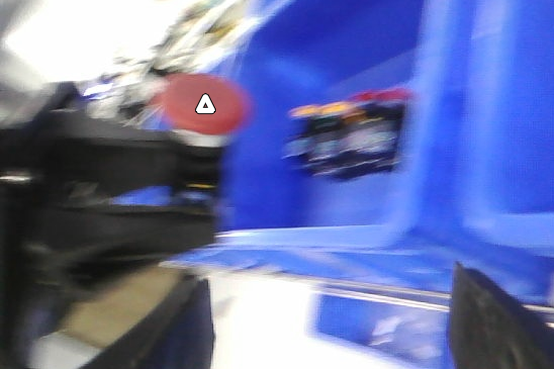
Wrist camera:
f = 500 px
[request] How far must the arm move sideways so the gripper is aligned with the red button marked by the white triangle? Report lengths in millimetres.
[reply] 51 millimeters to the left
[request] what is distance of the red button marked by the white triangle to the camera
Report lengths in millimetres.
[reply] Approximately 205 millimeters
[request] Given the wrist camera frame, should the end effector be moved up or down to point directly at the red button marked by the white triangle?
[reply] Up
